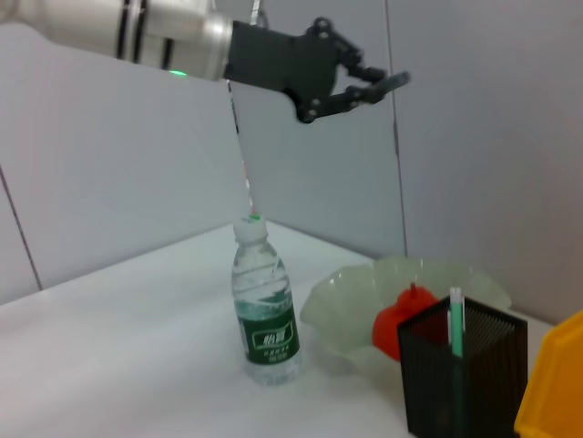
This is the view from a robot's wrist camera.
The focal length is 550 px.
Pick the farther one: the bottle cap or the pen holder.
The bottle cap

